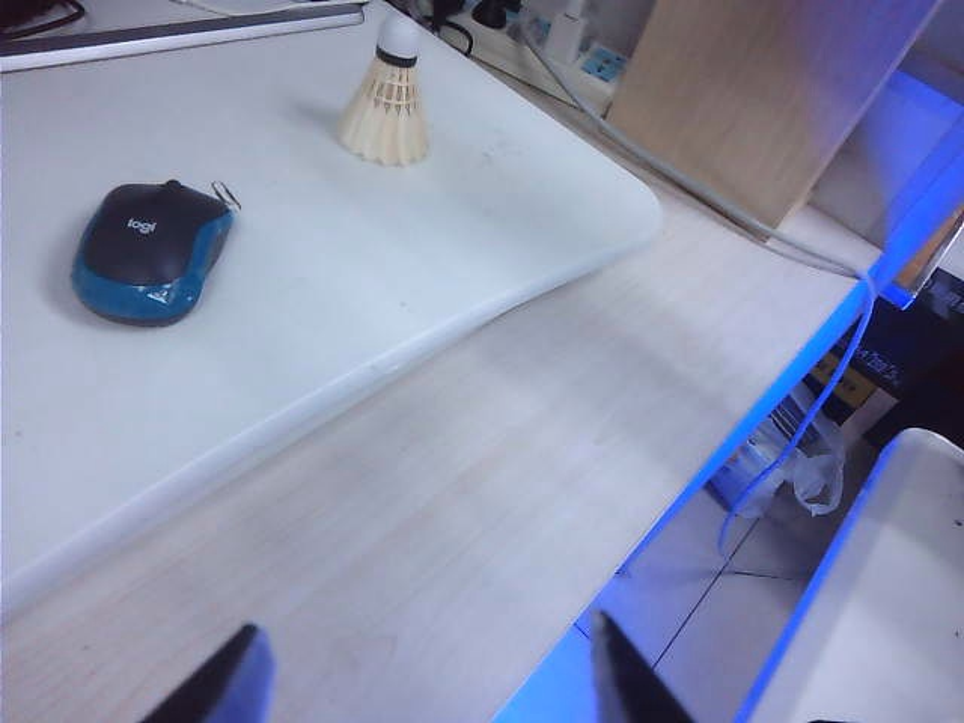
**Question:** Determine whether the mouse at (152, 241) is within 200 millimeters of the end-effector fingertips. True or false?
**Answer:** false

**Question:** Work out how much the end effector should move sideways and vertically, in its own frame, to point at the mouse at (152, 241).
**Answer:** left 146 millimeters, down 22 millimeters

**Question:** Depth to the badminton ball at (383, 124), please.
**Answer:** 442 millimeters

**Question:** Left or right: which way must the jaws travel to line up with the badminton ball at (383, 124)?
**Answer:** left

